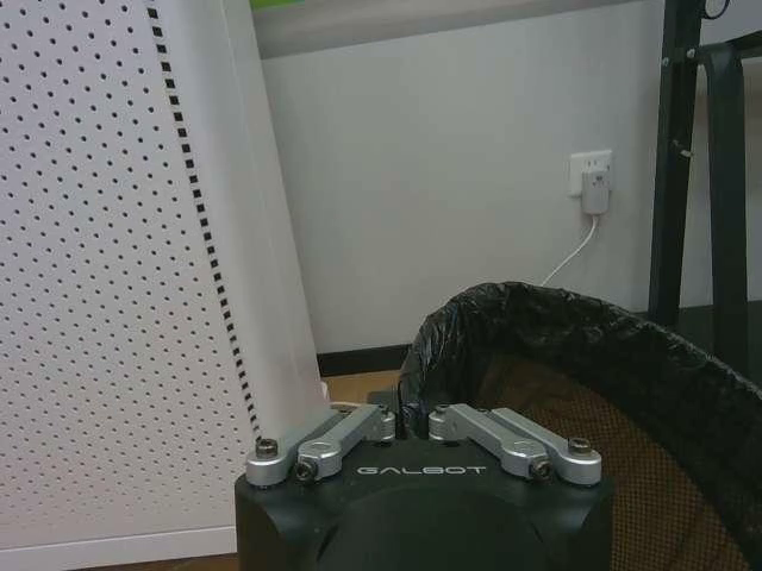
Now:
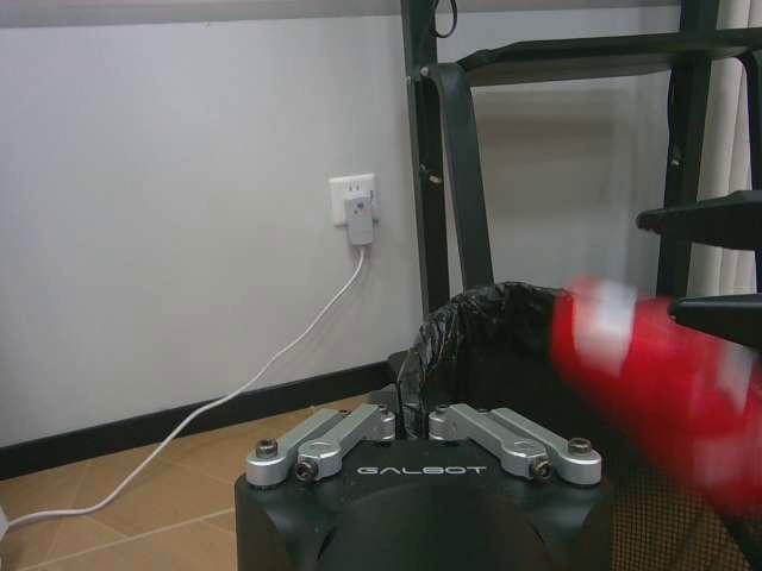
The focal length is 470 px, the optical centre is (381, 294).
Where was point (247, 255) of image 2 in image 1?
[493, 219]
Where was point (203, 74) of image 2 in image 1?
[476, 68]
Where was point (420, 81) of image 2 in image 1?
[682, 62]
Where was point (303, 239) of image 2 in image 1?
[542, 207]
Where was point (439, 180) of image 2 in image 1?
[689, 153]
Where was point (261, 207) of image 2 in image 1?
[510, 179]
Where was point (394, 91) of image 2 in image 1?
[641, 71]
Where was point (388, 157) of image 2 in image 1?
[628, 133]
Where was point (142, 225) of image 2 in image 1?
[416, 192]
